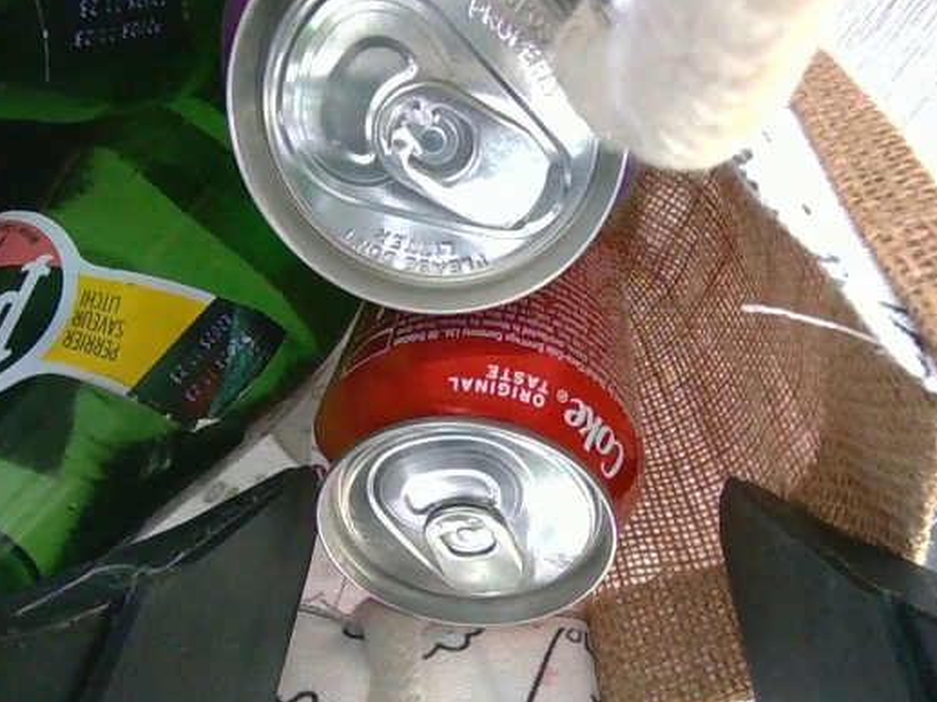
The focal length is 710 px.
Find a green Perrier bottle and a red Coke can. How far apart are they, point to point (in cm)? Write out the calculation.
Green Perrier bottle: at (113, 311), depth ≈ 9.9 cm
Red Coke can: at (475, 465), depth ≈ 11.6 cm
Difference in the image plane ≈ 5.5 cm
Depth difference = 11.6 - 9.9 = 1.7 cm
Distance = √(difference in the image plane² + depth difference²) = √(5.5² + 1.7²) = 5.8 cm
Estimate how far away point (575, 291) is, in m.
0.132
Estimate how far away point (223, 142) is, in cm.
12.3
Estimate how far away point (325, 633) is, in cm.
13.5
